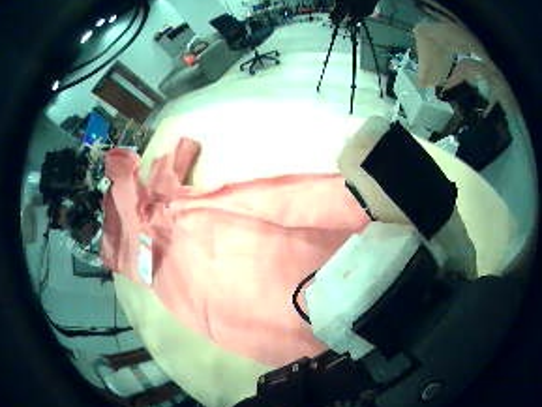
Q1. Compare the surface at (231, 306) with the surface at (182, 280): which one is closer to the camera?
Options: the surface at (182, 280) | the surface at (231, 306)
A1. the surface at (231, 306)

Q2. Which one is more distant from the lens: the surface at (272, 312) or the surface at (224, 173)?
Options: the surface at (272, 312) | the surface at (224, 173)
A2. the surface at (224, 173)

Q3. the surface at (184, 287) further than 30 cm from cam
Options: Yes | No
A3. No

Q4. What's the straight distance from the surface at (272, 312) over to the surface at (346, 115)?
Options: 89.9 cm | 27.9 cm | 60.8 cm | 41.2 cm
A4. 27.9 cm

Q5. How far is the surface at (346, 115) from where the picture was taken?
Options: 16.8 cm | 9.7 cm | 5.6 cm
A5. 16.8 cm

